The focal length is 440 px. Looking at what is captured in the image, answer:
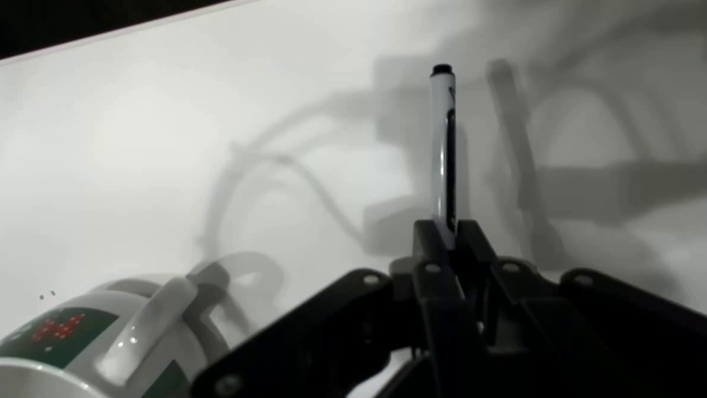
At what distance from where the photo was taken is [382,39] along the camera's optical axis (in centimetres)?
22.4

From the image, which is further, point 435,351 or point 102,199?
point 102,199

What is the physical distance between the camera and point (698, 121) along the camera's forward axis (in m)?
0.216

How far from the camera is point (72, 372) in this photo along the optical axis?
0.671 feet

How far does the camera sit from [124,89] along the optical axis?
252 mm

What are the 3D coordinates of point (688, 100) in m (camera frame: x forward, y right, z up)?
(0.213, 0.166, 0.049)

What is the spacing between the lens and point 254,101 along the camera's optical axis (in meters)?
0.243

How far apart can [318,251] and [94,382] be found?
0.127 metres

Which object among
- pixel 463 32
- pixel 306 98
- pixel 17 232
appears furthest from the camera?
pixel 17 232

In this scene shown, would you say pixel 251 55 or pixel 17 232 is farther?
pixel 17 232

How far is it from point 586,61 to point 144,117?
0.240 meters

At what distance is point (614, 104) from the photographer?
0.218 meters

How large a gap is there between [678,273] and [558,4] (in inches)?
6.40

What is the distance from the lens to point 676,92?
21.3 centimetres

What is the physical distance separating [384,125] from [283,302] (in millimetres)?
130

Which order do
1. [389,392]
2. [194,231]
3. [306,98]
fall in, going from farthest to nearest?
[194,231] → [306,98] → [389,392]

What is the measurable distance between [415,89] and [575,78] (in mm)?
80

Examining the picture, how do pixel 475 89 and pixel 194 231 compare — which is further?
pixel 194 231

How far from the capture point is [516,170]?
0.235 m

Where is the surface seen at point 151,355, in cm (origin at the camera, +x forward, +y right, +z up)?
(23.4, -10.6, -8.3)

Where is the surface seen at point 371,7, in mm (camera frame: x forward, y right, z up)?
(220, 9, 96)

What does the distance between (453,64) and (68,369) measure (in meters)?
0.235

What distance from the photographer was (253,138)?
0.250 meters
